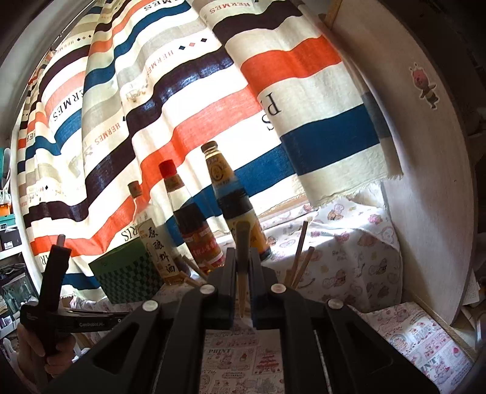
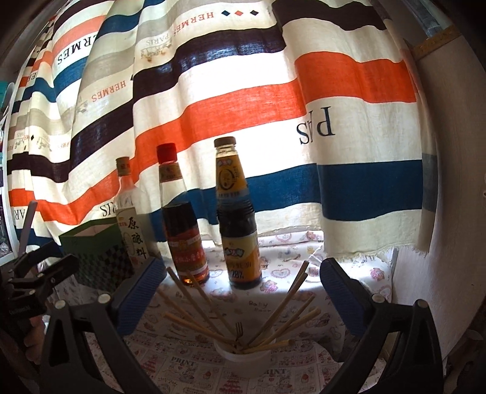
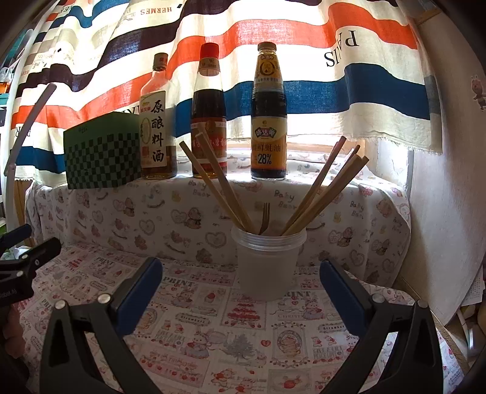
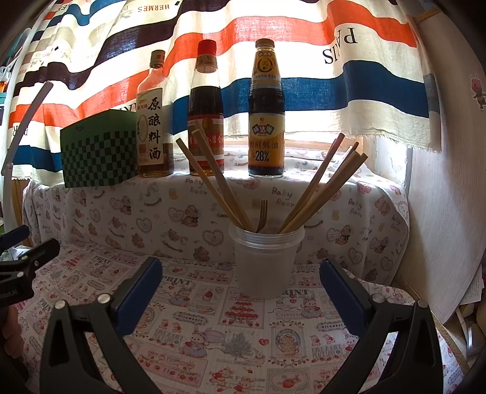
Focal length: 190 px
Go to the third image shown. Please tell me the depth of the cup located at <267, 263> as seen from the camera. 20.6 centimeters
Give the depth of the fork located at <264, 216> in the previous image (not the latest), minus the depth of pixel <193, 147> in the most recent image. -5.1 centimeters
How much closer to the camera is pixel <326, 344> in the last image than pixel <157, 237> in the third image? 16.7 centimeters
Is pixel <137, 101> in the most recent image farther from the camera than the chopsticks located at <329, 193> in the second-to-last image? Yes
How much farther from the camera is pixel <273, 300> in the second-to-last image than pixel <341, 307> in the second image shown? 15.6 centimeters
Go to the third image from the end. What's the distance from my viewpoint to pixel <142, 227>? 30.3 centimeters
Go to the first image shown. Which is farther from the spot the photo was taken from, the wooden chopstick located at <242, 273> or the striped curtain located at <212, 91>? The striped curtain
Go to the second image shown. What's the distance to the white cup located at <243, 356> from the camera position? 19.4 centimeters
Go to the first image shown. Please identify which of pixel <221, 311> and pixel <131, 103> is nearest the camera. Pixel <221, 311>
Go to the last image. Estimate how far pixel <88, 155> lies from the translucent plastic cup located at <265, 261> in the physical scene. 34.1 centimeters
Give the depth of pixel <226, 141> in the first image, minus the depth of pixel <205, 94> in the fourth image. 8.5 centimeters
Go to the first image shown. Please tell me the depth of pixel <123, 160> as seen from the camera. 41.8 centimeters
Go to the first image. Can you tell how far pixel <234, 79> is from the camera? 32.1 centimeters
